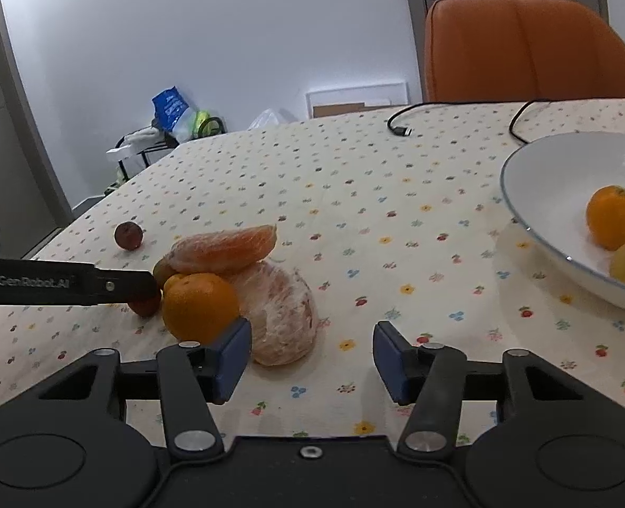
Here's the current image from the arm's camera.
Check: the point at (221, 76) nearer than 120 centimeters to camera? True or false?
False
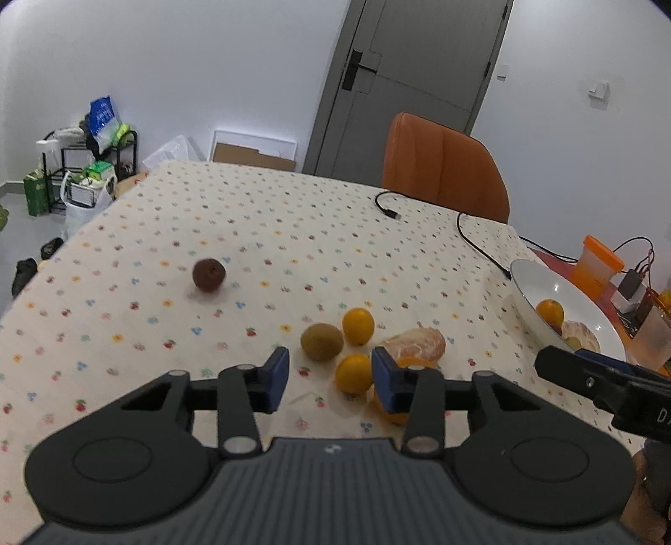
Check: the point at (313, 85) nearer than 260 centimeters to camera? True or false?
True
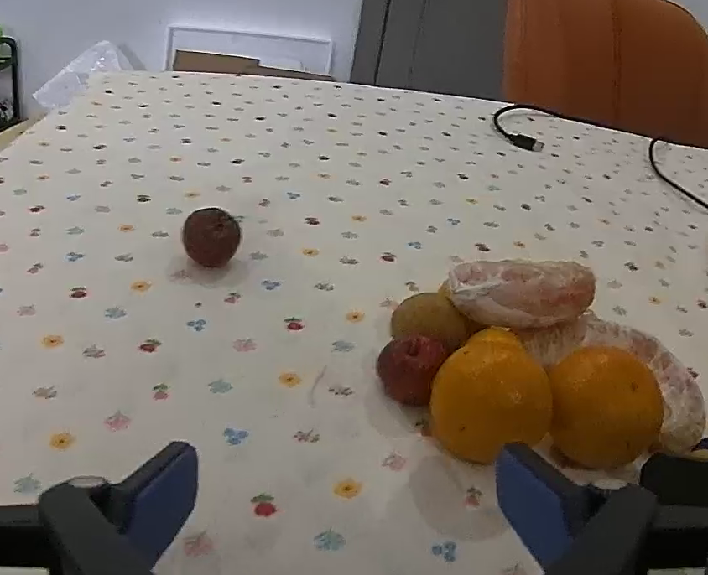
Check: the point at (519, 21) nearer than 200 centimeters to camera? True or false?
True
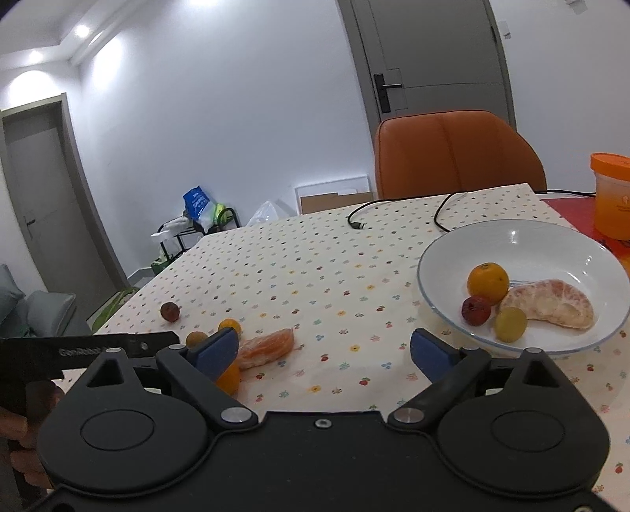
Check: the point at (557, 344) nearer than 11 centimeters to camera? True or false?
False
